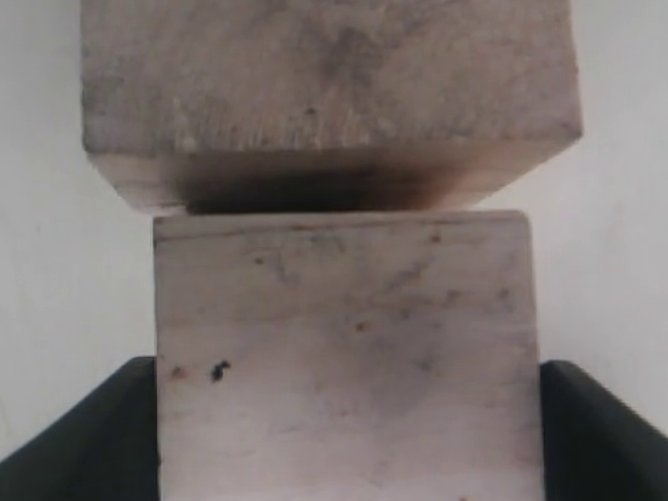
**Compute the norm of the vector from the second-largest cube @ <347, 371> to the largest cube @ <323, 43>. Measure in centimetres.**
Around 4.4 centimetres

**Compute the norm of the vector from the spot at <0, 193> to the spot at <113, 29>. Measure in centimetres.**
Around 12.7 centimetres

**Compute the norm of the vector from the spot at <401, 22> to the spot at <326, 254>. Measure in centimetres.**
Around 3.3 centimetres

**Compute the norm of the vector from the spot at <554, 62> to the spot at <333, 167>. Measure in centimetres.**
Around 2.8 centimetres

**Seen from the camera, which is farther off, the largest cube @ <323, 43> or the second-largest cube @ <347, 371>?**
The second-largest cube

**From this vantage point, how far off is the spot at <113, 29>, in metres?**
Around 0.072 metres

